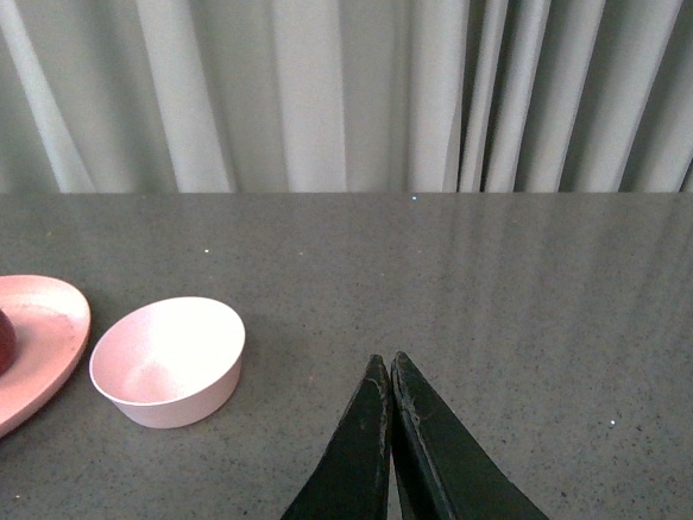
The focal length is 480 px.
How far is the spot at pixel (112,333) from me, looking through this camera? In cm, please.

approx. 40.7 centimeters

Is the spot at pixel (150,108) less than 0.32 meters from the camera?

no

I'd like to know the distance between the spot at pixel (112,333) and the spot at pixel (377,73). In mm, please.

approx. 460 millimeters

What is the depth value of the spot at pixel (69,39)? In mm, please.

approx. 626 millimeters

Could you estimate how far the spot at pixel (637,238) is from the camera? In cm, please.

approx. 61.5 centimeters

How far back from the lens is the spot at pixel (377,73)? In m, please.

approx. 0.637 meters

